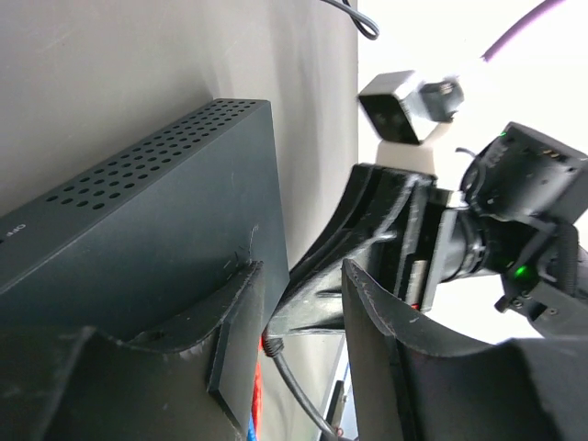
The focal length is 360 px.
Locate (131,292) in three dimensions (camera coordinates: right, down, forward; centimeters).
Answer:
(-3.8, 1.6, 8.2)

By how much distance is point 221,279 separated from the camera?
11.9 cm

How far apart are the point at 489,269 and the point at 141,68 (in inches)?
10.04

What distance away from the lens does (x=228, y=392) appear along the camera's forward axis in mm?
85

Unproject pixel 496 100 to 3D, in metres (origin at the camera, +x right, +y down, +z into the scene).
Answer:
(0.242, -0.147, 0.434)

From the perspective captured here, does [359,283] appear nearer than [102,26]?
No

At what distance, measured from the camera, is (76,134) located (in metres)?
0.089

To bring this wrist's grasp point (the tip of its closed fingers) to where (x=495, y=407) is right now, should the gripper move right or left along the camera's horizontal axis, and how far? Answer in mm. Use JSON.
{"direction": "right", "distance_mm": 19}

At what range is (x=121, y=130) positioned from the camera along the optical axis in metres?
0.102

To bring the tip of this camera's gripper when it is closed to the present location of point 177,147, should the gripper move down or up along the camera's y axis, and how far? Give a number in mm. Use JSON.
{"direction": "up", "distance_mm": 40}

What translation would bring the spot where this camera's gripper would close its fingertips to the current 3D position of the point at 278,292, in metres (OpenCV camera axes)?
(-0.010, 0.015, 0.021)

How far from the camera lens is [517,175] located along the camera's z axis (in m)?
0.236

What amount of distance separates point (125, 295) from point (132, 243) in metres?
0.012

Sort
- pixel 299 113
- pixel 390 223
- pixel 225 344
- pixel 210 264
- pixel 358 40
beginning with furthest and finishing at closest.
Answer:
1. pixel 358 40
2. pixel 299 113
3. pixel 390 223
4. pixel 210 264
5. pixel 225 344

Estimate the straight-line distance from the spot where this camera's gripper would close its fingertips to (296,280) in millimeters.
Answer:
62

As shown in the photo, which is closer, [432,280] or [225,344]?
[225,344]

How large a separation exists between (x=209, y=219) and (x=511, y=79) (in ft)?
1.459

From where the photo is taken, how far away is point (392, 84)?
215mm

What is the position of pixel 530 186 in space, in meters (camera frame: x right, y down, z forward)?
(0.152, -0.023, 0.233)

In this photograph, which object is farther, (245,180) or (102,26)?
(245,180)

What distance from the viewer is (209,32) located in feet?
0.441

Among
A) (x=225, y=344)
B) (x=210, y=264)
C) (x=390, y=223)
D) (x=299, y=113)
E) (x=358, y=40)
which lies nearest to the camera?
(x=225, y=344)

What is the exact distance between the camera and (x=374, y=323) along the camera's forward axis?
8.1 cm

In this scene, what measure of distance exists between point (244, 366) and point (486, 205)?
21.4cm

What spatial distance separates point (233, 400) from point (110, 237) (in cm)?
5.1

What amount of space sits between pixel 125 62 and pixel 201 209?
0.046 meters

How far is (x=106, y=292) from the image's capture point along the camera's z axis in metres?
0.075
